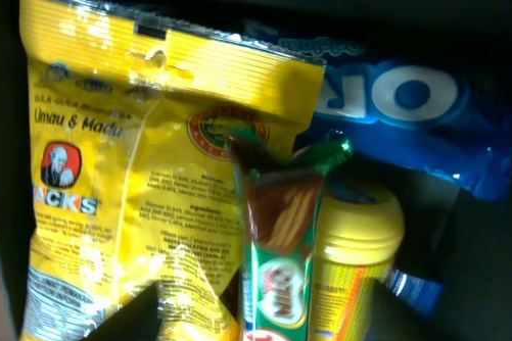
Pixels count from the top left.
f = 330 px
<question>Given the location of the blue packet at <419, 120>, what camera-frame translation (left/right, up/down, forward/back) would bring the yellow packet at <148, 82> to it? I need it in cm.</question>
<answer>right: 10.0 / down: 1.6 / back: 0.7</answer>
<question>Keeping the green packet at <278, 184> where it is, which way must the blue packet at <419, 120> be moved to reach it, right or left?</question>
<answer>left</answer>
